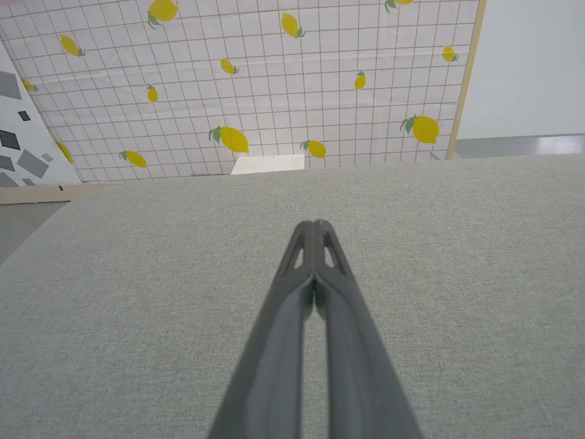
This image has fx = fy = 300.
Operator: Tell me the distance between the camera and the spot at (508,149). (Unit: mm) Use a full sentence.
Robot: In this image, the depth of the spot at (508,149) is roughly 1097 mm.
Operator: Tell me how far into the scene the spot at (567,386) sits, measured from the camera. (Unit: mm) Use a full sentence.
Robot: From where the picture was taken, the spot at (567,386) is about 185 mm away.
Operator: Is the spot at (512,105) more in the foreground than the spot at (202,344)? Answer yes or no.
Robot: no
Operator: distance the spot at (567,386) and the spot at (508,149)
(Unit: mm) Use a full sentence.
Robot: Between the spot at (567,386) and the spot at (508,149), the distance is 1185 mm.
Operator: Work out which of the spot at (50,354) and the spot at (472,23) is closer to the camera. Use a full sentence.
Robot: Between the spot at (472,23) and the spot at (50,354), the nearer to the camera turns out to be the spot at (50,354).
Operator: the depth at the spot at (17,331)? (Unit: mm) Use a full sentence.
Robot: Relative to the camera, the spot at (17,331) sits at a depth of 268 mm.
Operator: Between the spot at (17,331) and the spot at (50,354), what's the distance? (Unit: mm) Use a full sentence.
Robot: The spot at (50,354) lies at a distance from the spot at (17,331) of about 55 mm.
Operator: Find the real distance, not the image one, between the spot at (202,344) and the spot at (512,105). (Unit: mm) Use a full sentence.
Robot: The spot at (202,344) and the spot at (512,105) are 1243 mm apart.
